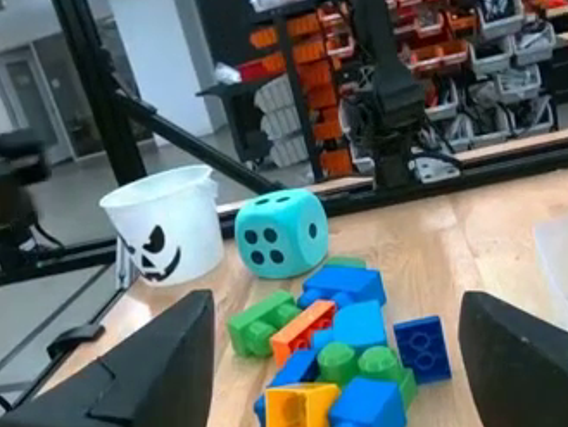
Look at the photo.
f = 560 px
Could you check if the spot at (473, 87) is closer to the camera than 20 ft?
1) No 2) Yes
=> 2
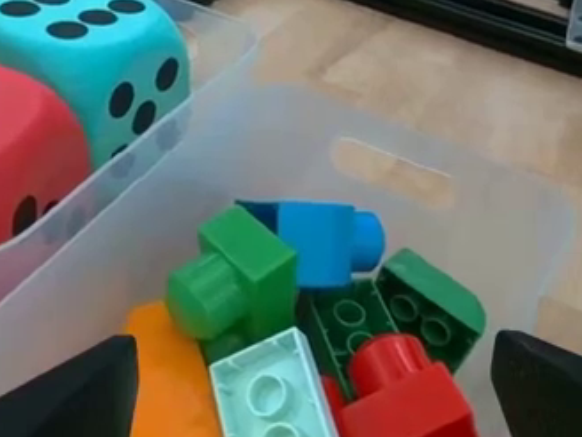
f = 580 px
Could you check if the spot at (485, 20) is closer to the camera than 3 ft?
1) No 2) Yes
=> 2
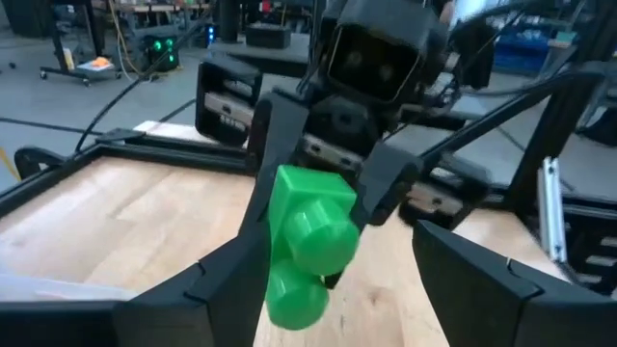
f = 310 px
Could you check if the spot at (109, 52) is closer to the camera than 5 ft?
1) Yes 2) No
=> 2
